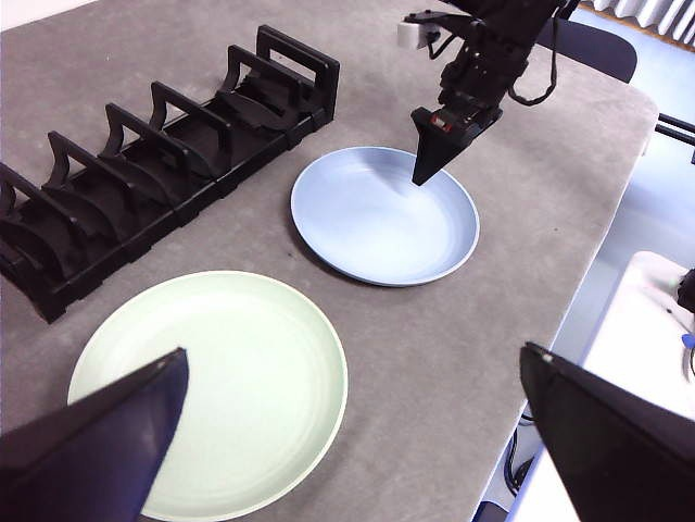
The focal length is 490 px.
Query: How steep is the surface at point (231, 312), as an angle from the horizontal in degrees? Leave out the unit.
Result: 17
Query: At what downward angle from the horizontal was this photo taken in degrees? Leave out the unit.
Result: 50
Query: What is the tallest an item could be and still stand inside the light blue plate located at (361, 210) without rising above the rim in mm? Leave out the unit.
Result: 17
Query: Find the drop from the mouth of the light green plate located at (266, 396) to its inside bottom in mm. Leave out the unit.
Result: 22
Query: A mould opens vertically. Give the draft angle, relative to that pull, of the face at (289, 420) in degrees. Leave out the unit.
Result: 81
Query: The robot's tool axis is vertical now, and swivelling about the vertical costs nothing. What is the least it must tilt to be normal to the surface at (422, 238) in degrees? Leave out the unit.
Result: 1
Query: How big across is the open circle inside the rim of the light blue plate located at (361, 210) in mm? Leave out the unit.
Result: 190
